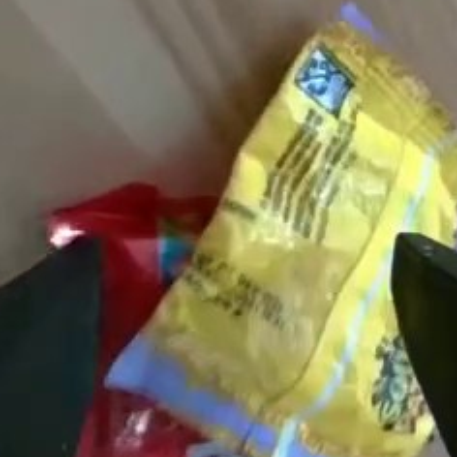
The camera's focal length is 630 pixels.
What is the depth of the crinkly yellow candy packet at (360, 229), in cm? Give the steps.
Real size ≈ 7.6 cm
Opposite edges: (246, 451), (431, 93)
Apparent size = √((431 - 246)² + (451 - 93)²) = 403 px
Depth = focal length · real size / apparent size = 630 · 7.6 / 403 = 11.9 cm
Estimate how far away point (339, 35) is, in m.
0.12
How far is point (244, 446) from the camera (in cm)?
11.2
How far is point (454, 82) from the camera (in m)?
0.14
